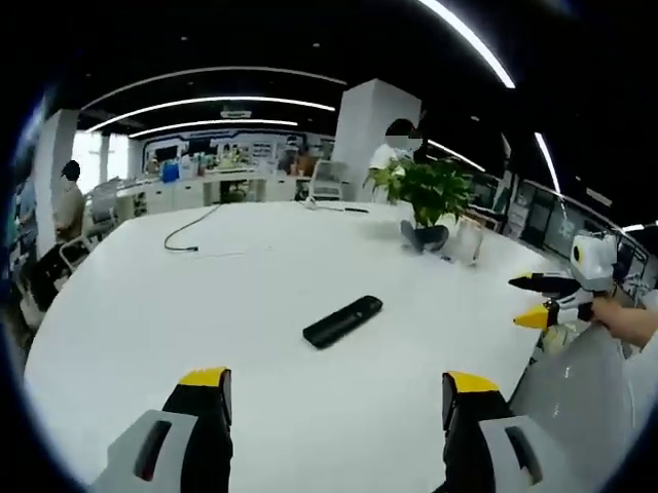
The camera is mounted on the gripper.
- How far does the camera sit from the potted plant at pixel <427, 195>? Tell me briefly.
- Approximately 64.8 cm.
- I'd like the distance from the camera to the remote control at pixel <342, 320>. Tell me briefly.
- About 31.8 cm from the camera.
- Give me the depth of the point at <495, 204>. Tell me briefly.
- Around 143.9 cm.
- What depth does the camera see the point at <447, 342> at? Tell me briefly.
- The depth is 30.8 cm.
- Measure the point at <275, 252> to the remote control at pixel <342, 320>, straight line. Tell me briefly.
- I get 29.1 cm.
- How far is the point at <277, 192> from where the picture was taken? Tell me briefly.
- Somewhere near 247.1 cm.
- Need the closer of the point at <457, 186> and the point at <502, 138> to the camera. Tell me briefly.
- That would be the point at <457, 186>.
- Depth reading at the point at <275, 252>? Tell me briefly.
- Around 52.6 cm.
